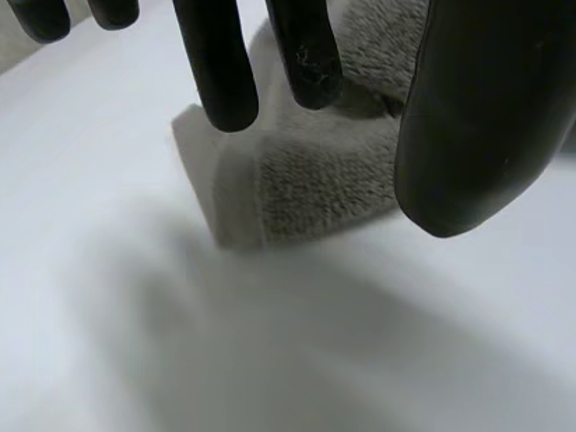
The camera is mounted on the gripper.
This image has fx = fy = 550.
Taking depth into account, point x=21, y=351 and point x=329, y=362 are 16.5 cm apart.
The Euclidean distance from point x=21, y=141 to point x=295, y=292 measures 34.5 cm.
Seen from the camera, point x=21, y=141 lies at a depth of 46.4 cm.
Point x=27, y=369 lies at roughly 26.5 cm from the camera.
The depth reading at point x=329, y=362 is 20.4 cm.
